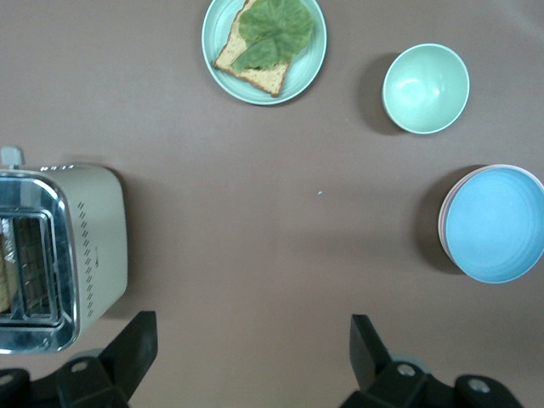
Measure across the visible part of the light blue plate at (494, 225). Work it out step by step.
True size ≈ 20.6 cm
Opposite edges: (493, 166), (493, 282)
Size in pixels = 282 - 166 = 116 px
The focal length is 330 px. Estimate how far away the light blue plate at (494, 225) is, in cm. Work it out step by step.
Distance from the camera = focal length · true size / size in pixels = 330 · 20.6 / 116 = 58.6 cm
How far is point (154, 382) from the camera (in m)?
0.651
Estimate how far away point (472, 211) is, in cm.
58.6
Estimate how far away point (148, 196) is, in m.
0.588
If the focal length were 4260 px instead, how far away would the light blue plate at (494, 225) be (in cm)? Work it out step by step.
Distance from the camera = focal length · true size / size in pixels = 4260 · 20.6 / 116 = 756.5 cm
